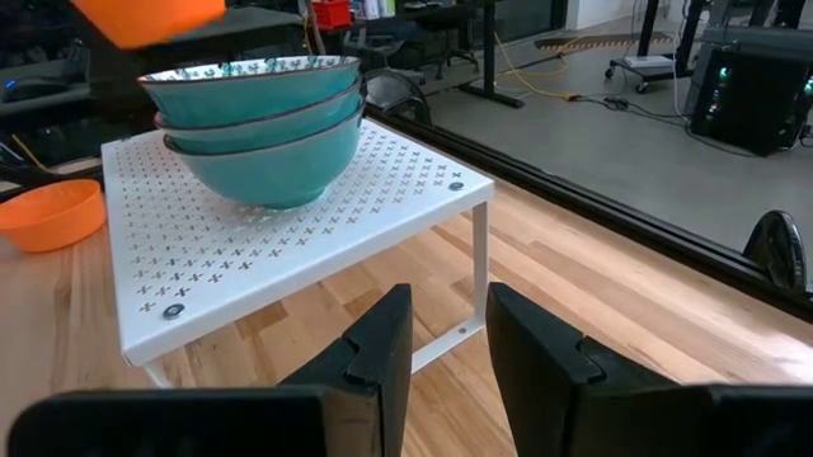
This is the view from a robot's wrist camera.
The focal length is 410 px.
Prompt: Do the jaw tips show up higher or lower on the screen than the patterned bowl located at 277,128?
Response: lower

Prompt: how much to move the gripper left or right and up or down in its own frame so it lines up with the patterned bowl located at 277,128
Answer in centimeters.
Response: 8.0 left; 3.1 up

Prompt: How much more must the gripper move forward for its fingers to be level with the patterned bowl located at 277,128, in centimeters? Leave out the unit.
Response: 11.3

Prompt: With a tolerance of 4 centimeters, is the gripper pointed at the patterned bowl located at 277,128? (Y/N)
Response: N

